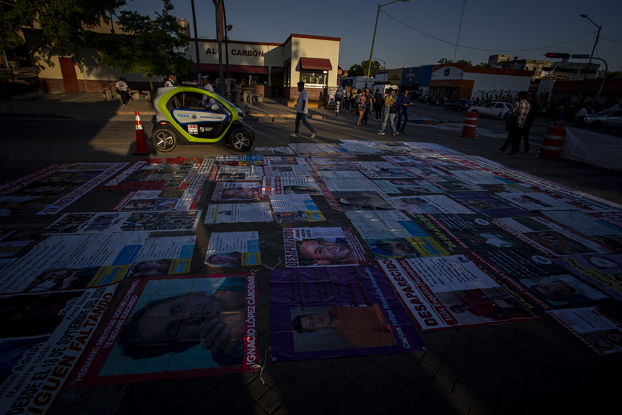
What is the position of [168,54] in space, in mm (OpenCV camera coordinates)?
(-8729, -9391, 18000)

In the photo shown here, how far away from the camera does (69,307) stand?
2.32 m

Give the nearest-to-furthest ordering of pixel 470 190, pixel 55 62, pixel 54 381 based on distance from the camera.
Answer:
pixel 54 381 → pixel 470 190 → pixel 55 62

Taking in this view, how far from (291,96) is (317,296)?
24.4 metres

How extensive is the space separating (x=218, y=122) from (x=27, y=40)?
25188 millimetres

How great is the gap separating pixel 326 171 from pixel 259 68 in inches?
1061

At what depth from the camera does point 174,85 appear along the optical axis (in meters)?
8.37

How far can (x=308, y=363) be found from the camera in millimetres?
2045

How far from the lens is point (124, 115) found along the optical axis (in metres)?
14.8

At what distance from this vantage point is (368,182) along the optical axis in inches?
229

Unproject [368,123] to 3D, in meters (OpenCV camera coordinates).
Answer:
(3.08, -4.51, 15.81)

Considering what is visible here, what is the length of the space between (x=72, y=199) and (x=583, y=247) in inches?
278

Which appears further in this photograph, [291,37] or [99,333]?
[291,37]

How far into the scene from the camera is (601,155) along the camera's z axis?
8.13m

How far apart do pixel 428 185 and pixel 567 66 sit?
7505 centimetres

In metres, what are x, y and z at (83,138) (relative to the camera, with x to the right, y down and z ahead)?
(-6.81, -2.06, 8.76)

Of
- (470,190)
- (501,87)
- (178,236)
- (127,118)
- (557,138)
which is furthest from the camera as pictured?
(501,87)

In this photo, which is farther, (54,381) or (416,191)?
(416,191)

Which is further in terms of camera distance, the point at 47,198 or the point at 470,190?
the point at 470,190

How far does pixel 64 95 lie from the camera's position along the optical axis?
21.2 m

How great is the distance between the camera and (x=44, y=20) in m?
17.8

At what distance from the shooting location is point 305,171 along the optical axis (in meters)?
6.39

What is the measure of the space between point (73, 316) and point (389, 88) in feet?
35.7
